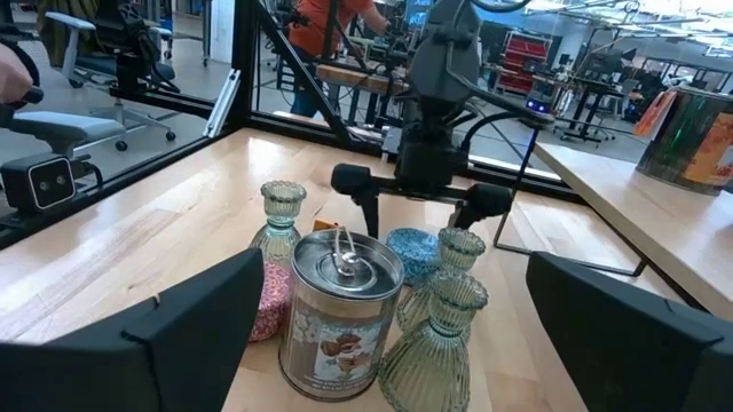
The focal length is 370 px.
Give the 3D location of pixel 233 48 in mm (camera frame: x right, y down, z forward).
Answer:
(-247, -296, 696)

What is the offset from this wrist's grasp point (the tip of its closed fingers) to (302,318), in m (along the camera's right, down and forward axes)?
(-0.049, 0.051, 0.121)

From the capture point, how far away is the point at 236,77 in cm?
70.4

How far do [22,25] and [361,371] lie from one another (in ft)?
12.675

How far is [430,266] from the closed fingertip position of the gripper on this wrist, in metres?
0.267

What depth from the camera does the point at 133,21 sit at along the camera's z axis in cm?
69.4

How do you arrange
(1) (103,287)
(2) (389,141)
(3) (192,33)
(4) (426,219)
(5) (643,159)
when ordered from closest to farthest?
(1) (103,287) → (5) (643,159) → (4) (426,219) → (2) (389,141) → (3) (192,33)

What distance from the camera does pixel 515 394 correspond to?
0.939ft

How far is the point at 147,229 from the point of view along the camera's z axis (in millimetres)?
382

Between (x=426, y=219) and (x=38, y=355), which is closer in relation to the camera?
(x=38, y=355)

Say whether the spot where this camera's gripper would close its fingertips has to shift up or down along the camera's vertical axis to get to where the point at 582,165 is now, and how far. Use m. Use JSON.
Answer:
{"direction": "up", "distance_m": 0.060}

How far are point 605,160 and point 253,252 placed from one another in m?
0.443

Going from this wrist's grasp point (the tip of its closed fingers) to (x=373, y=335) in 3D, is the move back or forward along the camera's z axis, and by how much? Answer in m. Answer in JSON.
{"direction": "forward", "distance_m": 0.126}

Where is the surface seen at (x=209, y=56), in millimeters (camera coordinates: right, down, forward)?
(-1822, -1753, 4333)

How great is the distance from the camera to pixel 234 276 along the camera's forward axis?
87 millimetres

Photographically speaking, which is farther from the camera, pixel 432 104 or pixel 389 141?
pixel 389 141

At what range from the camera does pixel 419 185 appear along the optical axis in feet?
1.305

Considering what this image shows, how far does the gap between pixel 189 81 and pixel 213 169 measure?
9.952 ft

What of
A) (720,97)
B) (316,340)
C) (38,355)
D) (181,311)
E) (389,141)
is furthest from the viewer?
(389,141)

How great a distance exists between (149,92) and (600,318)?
34.20 inches

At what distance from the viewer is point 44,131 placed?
0.387 metres

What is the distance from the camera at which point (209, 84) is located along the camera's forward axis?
125.50 inches

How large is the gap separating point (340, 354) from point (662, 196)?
315 millimetres

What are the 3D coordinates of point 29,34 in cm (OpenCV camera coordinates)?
(-254.3, -130.0, 280.3)

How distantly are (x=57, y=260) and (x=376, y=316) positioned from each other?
0.286m

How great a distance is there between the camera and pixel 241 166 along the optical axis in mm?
576
